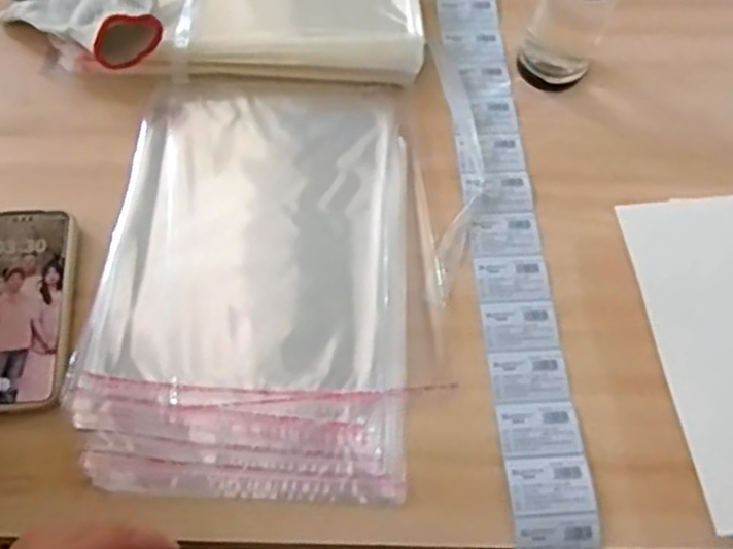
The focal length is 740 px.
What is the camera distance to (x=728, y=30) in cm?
75.2

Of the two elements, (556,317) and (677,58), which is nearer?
(556,317)

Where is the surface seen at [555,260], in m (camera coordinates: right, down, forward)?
(0.157, -0.012, 0.617)

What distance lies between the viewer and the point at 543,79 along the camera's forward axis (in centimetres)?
69.6

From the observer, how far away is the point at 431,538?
20.28 inches

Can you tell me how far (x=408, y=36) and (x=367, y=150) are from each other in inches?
4.73

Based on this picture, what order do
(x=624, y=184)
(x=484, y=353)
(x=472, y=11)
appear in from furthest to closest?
(x=472, y=11)
(x=624, y=184)
(x=484, y=353)

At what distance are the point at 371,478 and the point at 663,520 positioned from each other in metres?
0.207

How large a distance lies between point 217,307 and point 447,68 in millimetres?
310

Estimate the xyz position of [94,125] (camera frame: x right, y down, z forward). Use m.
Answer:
(-0.245, -0.134, 0.654)

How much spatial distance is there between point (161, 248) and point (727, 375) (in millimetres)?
448

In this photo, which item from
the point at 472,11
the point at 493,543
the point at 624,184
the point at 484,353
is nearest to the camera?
the point at 493,543

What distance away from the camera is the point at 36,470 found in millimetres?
518

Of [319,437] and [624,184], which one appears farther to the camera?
[624,184]

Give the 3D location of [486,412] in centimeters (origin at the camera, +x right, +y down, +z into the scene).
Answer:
(9.0, 10.4, 55.6)

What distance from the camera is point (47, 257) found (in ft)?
1.904

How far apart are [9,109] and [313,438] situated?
1.366 ft

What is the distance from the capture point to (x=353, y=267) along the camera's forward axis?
60.3cm

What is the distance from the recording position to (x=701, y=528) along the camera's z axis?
0.517 metres

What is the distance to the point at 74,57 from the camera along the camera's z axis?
2.149 feet

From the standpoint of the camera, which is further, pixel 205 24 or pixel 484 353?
pixel 205 24

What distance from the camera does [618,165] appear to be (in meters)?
0.670

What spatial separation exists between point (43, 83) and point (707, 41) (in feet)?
2.119
